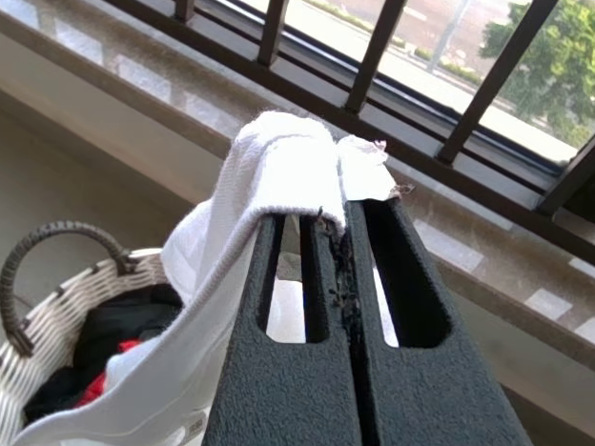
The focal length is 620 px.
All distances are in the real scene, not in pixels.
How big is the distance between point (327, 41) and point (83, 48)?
31.6 cm

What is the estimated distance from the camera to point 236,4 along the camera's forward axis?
2.645 feet

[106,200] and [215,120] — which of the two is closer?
[215,120]

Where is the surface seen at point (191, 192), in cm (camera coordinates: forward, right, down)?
(91.5, -15.8, -4.7)

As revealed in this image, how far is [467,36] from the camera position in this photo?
2.279 ft

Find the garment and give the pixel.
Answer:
(273, 168)

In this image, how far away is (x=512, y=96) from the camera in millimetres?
733

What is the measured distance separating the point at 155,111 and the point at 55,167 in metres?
0.28

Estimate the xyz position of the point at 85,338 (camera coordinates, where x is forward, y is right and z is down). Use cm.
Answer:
(62.1, -21.2, 11.5)

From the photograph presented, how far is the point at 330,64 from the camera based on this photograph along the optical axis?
0.80 meters

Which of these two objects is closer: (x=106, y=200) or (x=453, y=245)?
(x=453, y=245)

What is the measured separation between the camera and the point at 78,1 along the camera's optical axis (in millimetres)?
816

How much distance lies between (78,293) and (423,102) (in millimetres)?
471

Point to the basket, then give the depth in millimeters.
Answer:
[34, 367], 591 millimeters

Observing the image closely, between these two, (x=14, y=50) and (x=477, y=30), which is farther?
(x=14, y=50)

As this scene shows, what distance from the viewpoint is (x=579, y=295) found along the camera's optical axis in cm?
72.7

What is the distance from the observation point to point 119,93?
0.80 metres

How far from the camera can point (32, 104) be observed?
0.95 m

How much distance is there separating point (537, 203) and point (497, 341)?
197 mm
